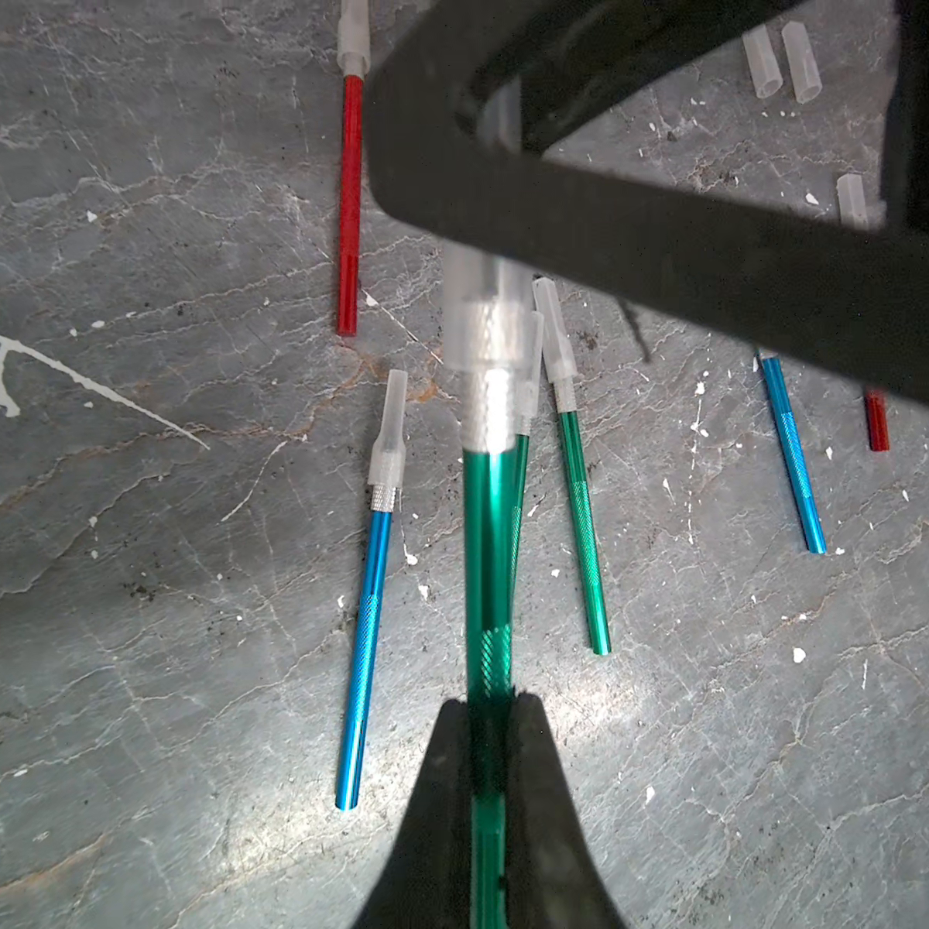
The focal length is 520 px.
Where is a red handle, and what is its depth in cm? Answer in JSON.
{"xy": [346, 249], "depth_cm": 19.4}
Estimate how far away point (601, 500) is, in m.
0.23
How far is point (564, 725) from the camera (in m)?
0.21
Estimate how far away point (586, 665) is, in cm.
21.6
